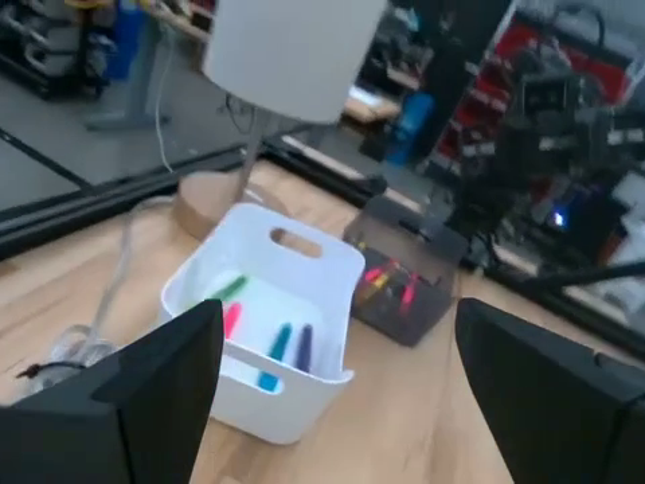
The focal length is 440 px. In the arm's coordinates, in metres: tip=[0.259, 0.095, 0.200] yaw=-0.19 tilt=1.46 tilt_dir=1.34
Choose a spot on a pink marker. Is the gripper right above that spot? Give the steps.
Pink marker: pixel (234, 311)
Going straight down, the gripper lands: below the image
Gap right in the image ≈ -0.010 m
Gap up in the image ≈ 0.248 m
Image right, in the arm's axes = (cos(yaw), sin(yaw)) = (cos(-0.19), sin(-0.19)) = (0.982, -0.189)
Image up, in the arm's axes = (-sin(yaw), cos(yaw)) = (0.189, 0.982)
Move = gap right · image right + gap up · image up = -0.010 · (0.982, -0.189) + 0.248 · (0.189, 0.982) = (0.037, 0.245) m
New position = tip + move = (0.259, 0.095) + (0.037, 0.245) = (0.296, 0.340) m
Distance to move = √(0.037² + 0.245²) = 0.248 m
Lined up (within 0.02 m)? 0.248 ≥ 0.02, so no
